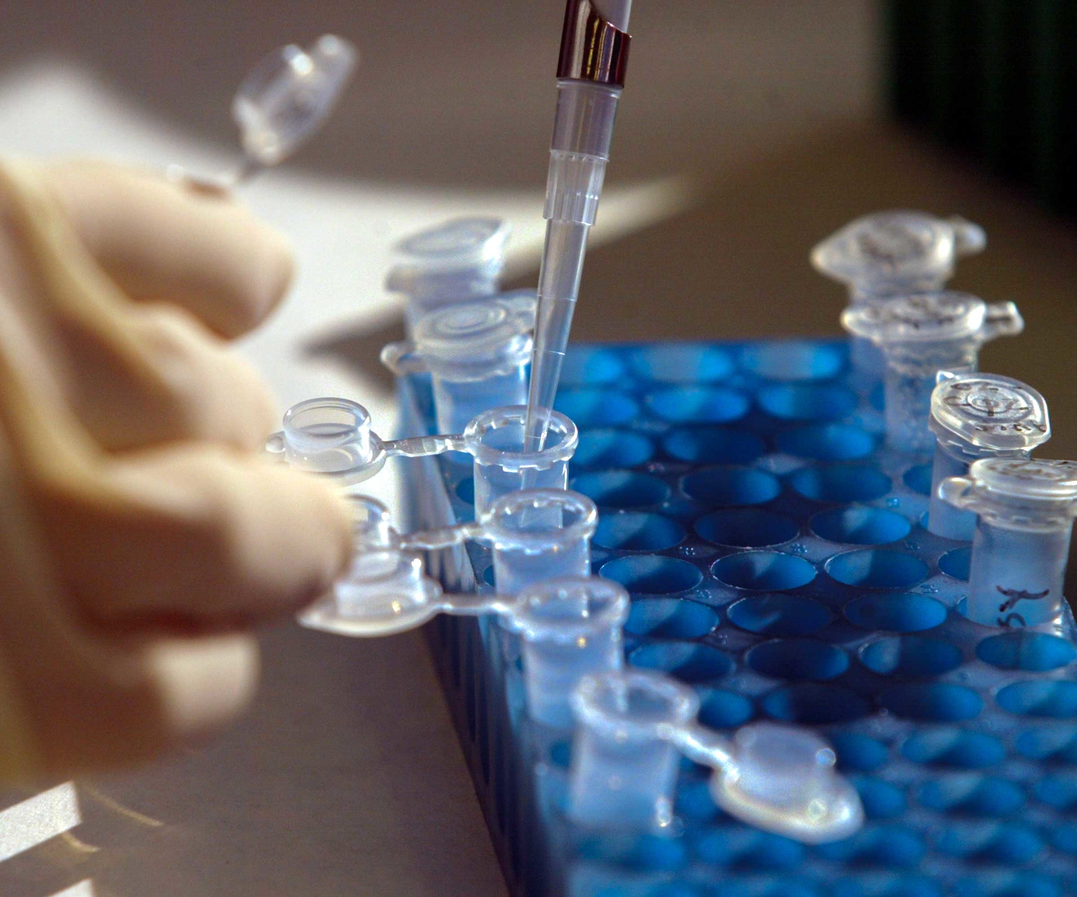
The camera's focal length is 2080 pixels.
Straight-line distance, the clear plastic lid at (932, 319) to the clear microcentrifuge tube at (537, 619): 7.0 cm.
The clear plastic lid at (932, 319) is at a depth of 22.0 cm.
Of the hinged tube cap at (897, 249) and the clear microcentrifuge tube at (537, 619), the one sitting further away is the hinged tube cap.
